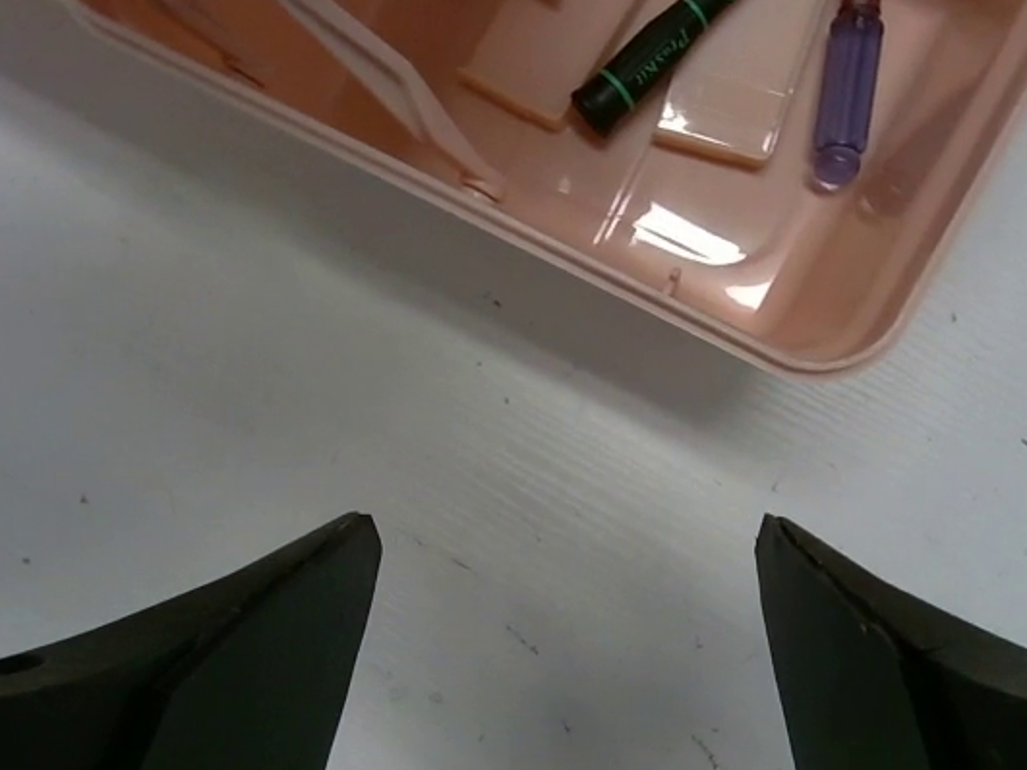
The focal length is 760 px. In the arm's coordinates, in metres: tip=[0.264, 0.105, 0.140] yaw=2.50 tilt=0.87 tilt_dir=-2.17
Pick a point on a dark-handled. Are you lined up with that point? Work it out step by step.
Dark-handled: pixel (658, 51)
Going straight down, the gripper lands at: (602, 487)
Offset right in the image: about 0.019 m
Offset up in the image: about 0.147 m
Image right, in the arm's axes = (cos(yaw), sin(yaw)) = (cos(2.50), sin(2.50)) = (-0.801, 0.598)
Image up, in the arm's axes = (-sin(yaw), cos(yaw)) = (-0.598, -0.801)
Move = offset right * image right + offset up * image up = 0.019 * (-0.801, 0.598) + 0.147 * (-0.598, -0.801) = (-0.103, -0.106) m
Target = tip + move = (0.264, 0.105) + (-0.103, -0.106) = (0.161, -0.001) m
Length of the move = sqrt((-0.103)^2 + (-0.106)^2) = 0.148 m
Lined up (within 0.02 m)? 0.148 >= 0.02, so no
